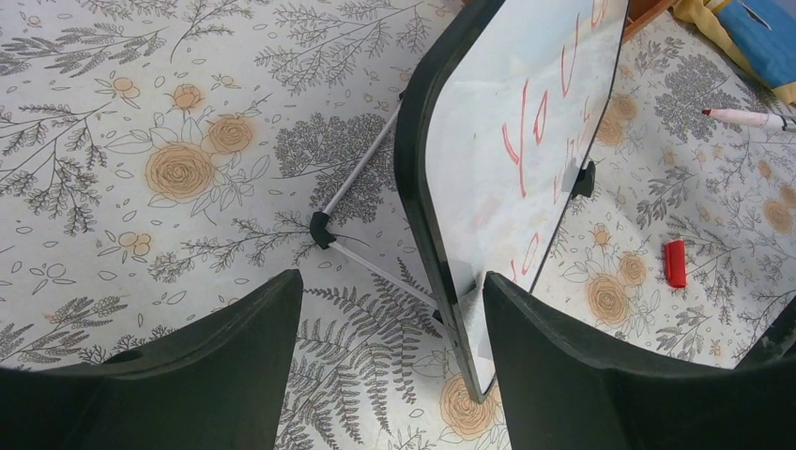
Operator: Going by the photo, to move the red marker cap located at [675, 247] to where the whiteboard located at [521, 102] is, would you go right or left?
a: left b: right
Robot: a
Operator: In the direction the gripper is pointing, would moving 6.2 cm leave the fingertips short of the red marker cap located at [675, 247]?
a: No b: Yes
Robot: b
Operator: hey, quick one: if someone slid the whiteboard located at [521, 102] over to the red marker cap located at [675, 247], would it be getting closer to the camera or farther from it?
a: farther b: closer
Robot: a
